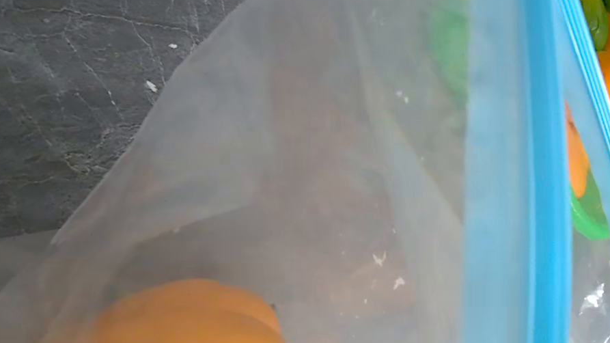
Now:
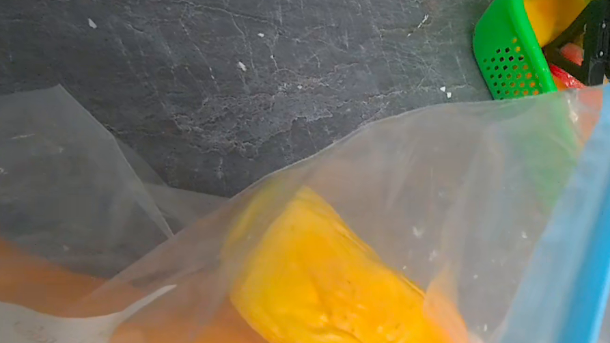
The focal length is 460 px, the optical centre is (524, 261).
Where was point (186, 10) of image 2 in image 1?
[71, 21]
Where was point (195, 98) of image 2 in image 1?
[92, 130]
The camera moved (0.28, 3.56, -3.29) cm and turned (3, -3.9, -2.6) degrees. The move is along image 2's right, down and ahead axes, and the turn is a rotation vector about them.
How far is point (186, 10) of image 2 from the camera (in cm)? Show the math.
Match in image 1: (71, 21)
Lens distortion: small, but non-square pixels can throw off triangulation
Estimated depth ≈ 28.5 cm
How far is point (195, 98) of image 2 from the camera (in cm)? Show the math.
Match in image 1: (92, 130)
Lens distortion: small, but non-square pixels can throw off triangulation
Estimated depth ≈ 28.4 cm
